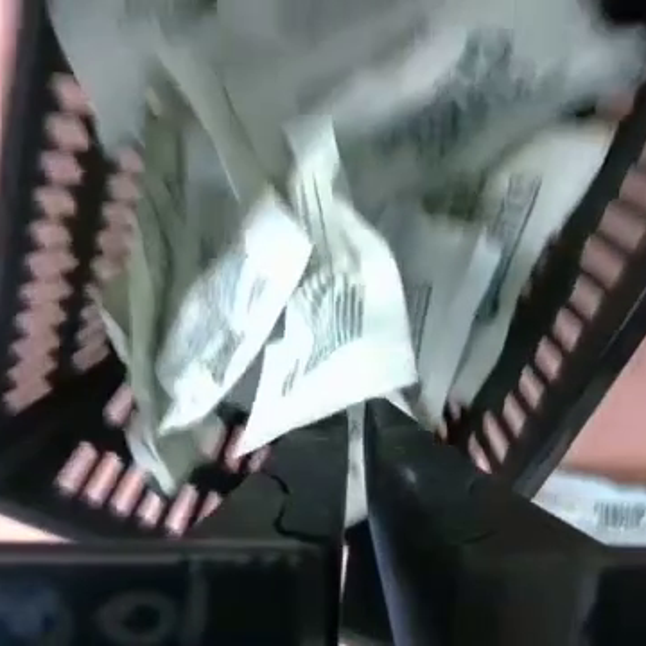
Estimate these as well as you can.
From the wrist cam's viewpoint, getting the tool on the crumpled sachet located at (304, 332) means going up.
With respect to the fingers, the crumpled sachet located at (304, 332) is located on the left.
